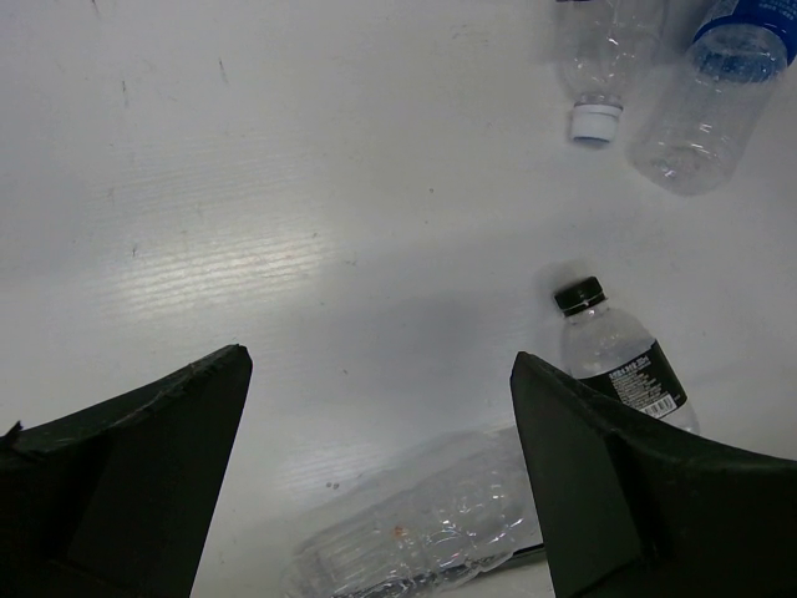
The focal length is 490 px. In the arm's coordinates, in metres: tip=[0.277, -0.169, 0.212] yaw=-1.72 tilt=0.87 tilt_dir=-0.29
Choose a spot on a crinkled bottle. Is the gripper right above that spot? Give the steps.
Crinkled bottle: pixel (424, 523)
Going straight down, the gripper lands at: (345, 321)
Gap right in the image ≈ 0.058 m
Gap up in the image ≈ -0.150 m
Image right, in the arm's axes = (cos(yaw), sin(yaw)) = (cos(-1.72), sin(-1.72)) = (-0.149, -0.989)
Image up, in the arm's axes = (-sin(yaw), cos(yaw)) = (0.989, -0.149)
Move = gap right × image right + gap up × image up = 0.058 × (-0.149, -0.989) + (-0.150) × (0.989, -0.149) = (-0.157, -0.035) m
Target = tip + move = (0.277, -0.169) + (-0.157, -0.035) = (0.120, -0.204) m
Distance to move = √((-0.157)² + (-0.035)²) = 0.161 m
Lined up (within 0.02 m)? 0.161 ≥ 0.02, so no
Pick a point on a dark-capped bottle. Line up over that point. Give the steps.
Dark-capped bottle: pixel (615, 361)
Going straight down, the gripper lands at: (345, 321)
Gap right in the image ≈ 0.174 m
Gap up in the image ≈ -0.024 m
Image right, in the arm's axes = (cos(yaw), sin(yaw)) = (cos(-1.72), sin(-1.72)) = (-0.149, -0.989)
Image up, in the arm's axes = (-sin(yaw), cos(yaw)) = (0.989, -0.149)
Move = gap right × image right + gap up × image up = 0.174 × (-0.149, -0.989) + (-0.024) × (0.989, -0.149) = (-0.050, -0.169) m
Target = tip + move = (0.277, -0.169) + (-0.050, -0.169) = (0.227, -0.338) m
Distance to move = √((-0.050)² + (-0.169)²) = 0.176 m
Lined up before moving (within 0.02 m)? 0.176 ≥ 0.02, so no
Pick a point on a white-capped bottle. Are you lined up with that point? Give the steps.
White-capped bottle: pixel (598, 62)
Going straight down, the gripper lands at: (345, 321)
Gap right in the image ≈ 0.182 m
Gap up in the image ≈ 0.189 m
Image right, in the arm's axes = (cos(yaw), sin(yaw)) = (cos(-1.72), sin(-1.72)) = (-0.149, -0.989)
Image up, in the arm's axes = (-sin(yaw), cos(yaw)) = (0.989, -0.149)
Move = gap right × image right + gap up × image up = 0.182 × (-0.149, -0.989) + 0.189 × (0.989, -0.149) = (0.160, -0.208) m
Target = tip + move = (0.277, -0.169) + (0.160, -0.208) = (0.437, -0.377) m
Distance to move = √(0.160² + (-0.208)²) = 0.262 m
Lined up (within 0.02 m)? 0.262 ≥ 0.02, so no
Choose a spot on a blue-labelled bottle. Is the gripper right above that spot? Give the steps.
Blue-labelled bottle: pixel (716, 87)
Going straight down, the gripper lands at: (345, 321)
Gap right in the image ≈ 0.279 m
Gap up in the image ≈ 0.177 m
Image right, in the arm's axes = (cos(yaw), sin(yaw)) = (cos(-1.72), sin(-1.72)) = (-0.149, -0.989)
Image up, in the arm's axes = (-sin(yaw), cos(yaw)) = (0.989, -0.149)
Move = gap right × image right + gap up × image up = 0.279 × (-0.149, -0.989) + 0.177 × (0.989, -0.149) = (0.133, -0.302) m
Target = tip + move = (0.277, -0.169) + (0.133, -0.302) = (0.410, -0.471) m
Distance to move = √(0.133² + (-0.302)²) = 0.330 m
Lined up (within 0.02 m)? 0.330 ≥ 0.02, so no
